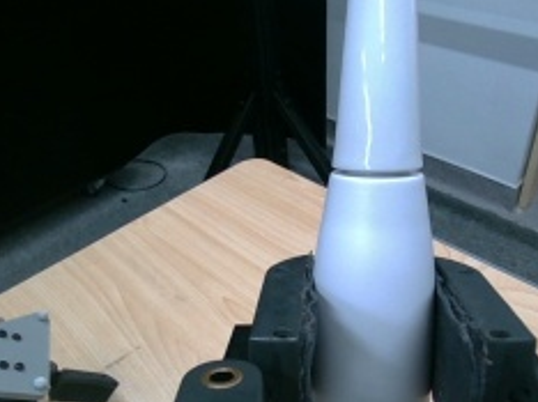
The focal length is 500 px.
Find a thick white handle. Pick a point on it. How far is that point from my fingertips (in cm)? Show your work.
Where the fingertips would meet: at (365, 295), depth ≈ 11.2 cm
Thick white handle: at (373, 336), depth ≈ 8.8 cm
Ahead = object depth − fingertip depth = 8.8 − 11.2 = -2.4 cm
Right of the fingertips ≈ 0.0 cm
Down from the fingertips ≈ 0.6 cm
Distance = √(ahead² + right² + down²) = √((-2.4)² + 0.0² + 0.6²) = 2.5 cm
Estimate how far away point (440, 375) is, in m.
0.092
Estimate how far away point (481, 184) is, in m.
1.500
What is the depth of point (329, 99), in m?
1.689
